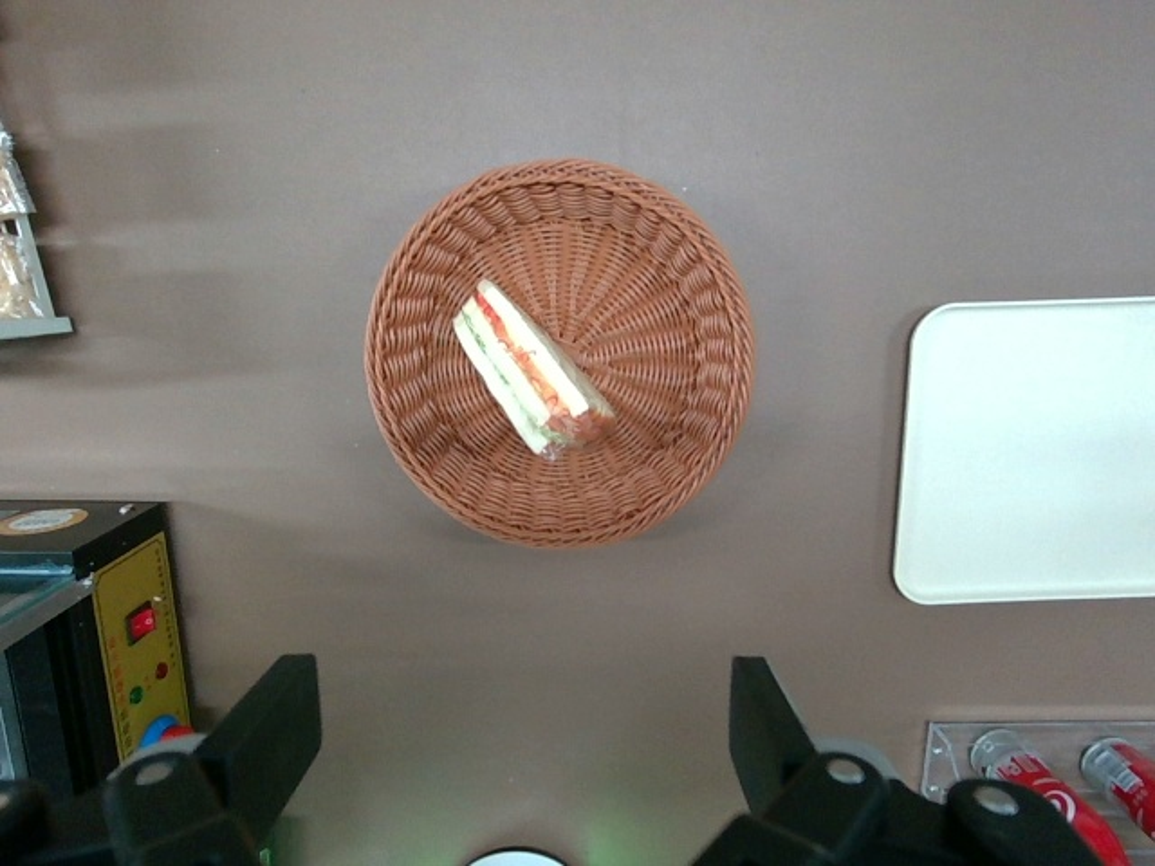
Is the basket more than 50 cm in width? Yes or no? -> no
